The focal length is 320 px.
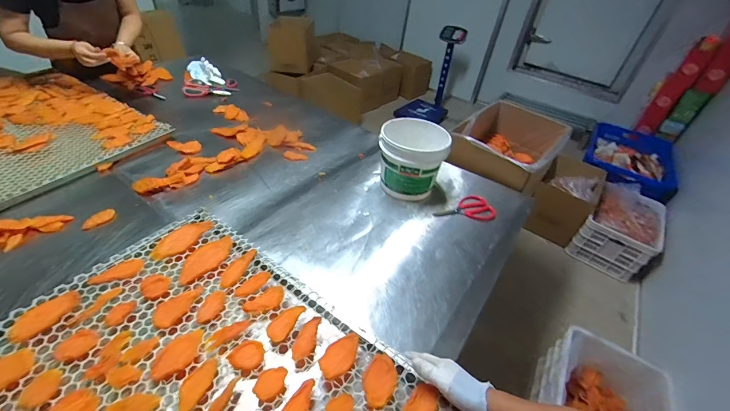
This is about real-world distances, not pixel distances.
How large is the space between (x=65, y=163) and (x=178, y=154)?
273mm

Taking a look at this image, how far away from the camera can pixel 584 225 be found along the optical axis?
1577mm

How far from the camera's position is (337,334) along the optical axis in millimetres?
628

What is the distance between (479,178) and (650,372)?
2.835ft

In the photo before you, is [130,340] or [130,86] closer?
[130,340]

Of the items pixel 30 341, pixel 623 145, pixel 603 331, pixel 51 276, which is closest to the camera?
pixel 30 341

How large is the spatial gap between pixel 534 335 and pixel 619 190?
0.88m

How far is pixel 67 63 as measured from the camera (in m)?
1.29

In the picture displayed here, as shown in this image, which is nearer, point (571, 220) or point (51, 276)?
point (51, 276)

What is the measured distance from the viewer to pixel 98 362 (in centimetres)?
54.3

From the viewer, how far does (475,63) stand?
2.61 metres

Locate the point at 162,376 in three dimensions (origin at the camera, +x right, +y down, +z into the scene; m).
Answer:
(-0.339, 0.285, 0.536)

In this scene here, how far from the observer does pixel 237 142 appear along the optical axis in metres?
1.08

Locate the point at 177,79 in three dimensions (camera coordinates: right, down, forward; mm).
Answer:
(-793, -534, 1359)

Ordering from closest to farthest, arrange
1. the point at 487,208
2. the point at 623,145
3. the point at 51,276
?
the point at 51,276 → the point at 487,208 → the point at 623,145

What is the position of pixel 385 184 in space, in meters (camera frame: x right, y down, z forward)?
(0.060, -0.064, 0.955)

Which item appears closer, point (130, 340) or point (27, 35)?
point (130, 340)

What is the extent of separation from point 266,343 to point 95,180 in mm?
710

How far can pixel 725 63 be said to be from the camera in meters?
1.62

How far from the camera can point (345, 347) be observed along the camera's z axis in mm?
575

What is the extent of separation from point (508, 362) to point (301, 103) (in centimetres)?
135.2

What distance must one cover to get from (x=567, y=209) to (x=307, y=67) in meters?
2.10

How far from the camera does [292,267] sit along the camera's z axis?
2.405ft
